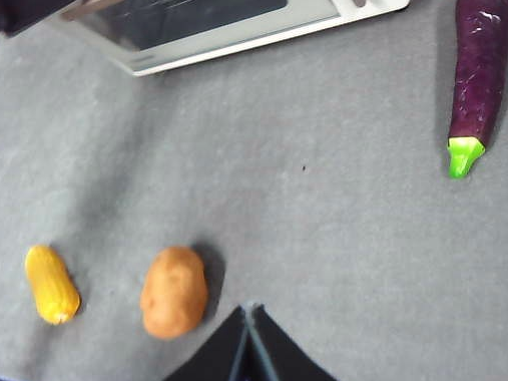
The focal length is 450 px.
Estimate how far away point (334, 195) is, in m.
0.42
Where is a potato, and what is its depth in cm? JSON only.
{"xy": [172, 292], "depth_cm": 42.7}
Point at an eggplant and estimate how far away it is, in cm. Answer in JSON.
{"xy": [477, 71], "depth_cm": 34.5}
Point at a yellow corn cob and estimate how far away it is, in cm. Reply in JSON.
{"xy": [52, 283], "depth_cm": 55.8}
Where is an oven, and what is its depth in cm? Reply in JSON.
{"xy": [225, 14], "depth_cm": 46.1}
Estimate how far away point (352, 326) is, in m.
0.38
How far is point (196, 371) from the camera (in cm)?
9.0
